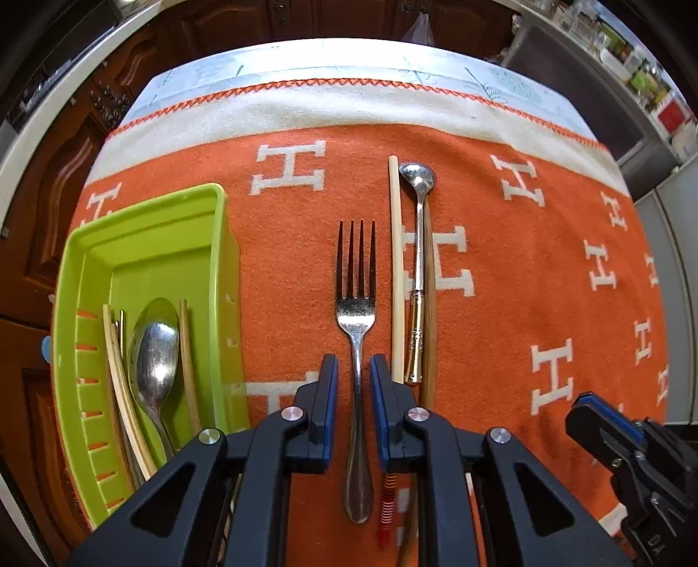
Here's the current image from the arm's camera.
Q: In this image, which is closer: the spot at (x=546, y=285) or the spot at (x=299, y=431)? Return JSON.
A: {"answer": "spot at (x=299, y=431)"}
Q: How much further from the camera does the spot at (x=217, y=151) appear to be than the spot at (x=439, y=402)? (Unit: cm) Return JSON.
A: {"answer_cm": 3.0}
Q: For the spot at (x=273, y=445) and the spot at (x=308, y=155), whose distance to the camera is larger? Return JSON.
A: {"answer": "spot at (x=308, y=155)"}
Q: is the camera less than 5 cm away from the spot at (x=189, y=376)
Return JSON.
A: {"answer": false}
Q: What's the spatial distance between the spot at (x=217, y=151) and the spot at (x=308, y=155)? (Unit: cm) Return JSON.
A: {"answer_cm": 7.1}
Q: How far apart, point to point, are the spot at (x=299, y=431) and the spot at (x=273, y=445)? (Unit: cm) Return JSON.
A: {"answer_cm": 1.3}
